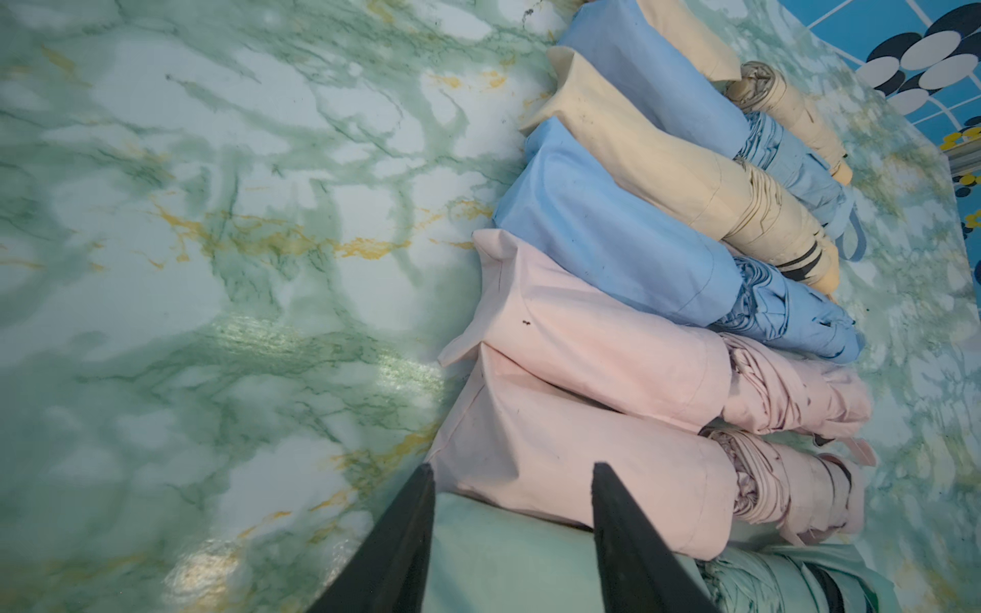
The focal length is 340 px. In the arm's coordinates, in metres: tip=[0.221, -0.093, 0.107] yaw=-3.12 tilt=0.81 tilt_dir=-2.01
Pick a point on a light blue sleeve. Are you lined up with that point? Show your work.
Light blue sleeve: at (608, 237)
Going straight down, the gripper lands at: (427, 434)
Offset right in the picture ~ 0.093 m
Offset up in the picture ~ 0.103 m
Picture right, in the arm's axes = (cos(yaw), sin(yaw)) = (cos(-3.12), sin(-3.12)) = (-1.000, -0.022)
Picture up, in the arm's axes = (-sin(yaw), cos(yaw)) = (0.022, -1.000)
Move = offset right * picture right + offset up * picture up = 0.093 * (-1.000, -0.022) + 0.103 * (0.022, -1.000) = (-0.091, -0.105) m
Goal = tip + move = (0.221, -0.093) + (-0.091, -0.105) = (0.130, -0.198) m
Length of the move = sqrt((-0.091)**2 + (-0.105)**2) = 0.139 m
Lined up (within 0.02 m)? 0.139 >= 0.02, so no
